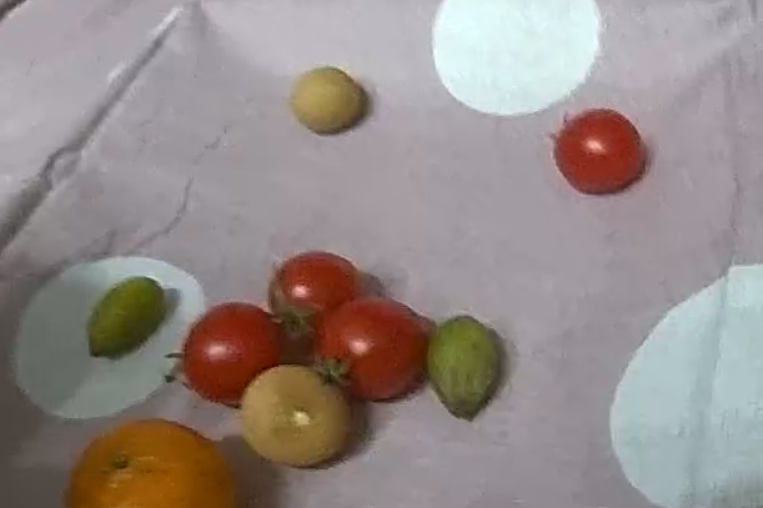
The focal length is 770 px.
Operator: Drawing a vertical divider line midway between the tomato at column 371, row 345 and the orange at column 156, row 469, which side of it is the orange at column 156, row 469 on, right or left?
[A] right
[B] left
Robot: B
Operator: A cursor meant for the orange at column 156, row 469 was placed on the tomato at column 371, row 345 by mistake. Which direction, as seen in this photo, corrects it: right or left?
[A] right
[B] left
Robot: B
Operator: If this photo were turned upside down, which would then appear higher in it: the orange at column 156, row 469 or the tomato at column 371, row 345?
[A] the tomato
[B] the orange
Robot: B
